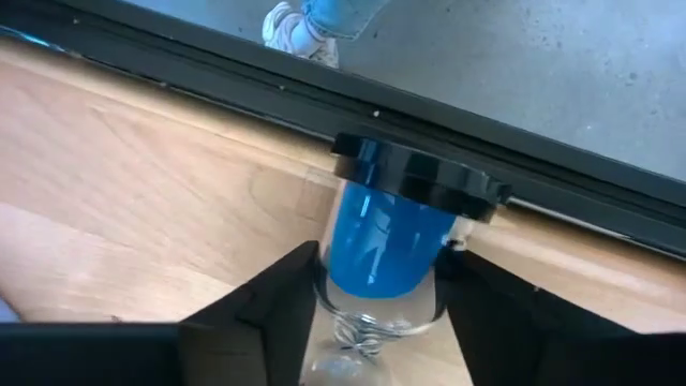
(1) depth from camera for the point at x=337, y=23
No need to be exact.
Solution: Around 11 cm.
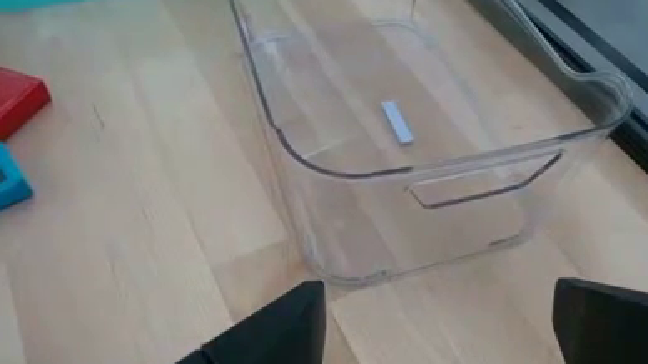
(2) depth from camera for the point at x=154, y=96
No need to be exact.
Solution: Around 39 cm.
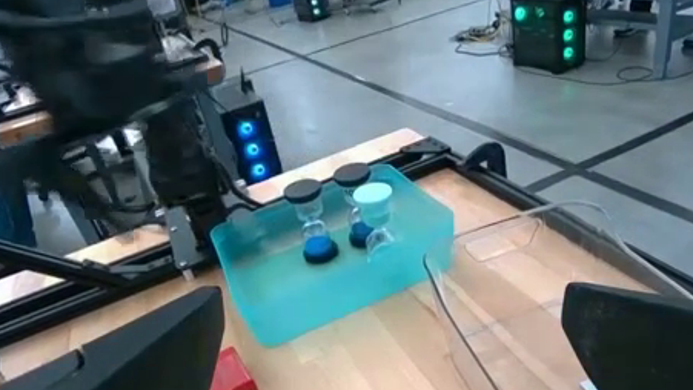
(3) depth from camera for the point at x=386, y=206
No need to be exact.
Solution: Around 56 cm.
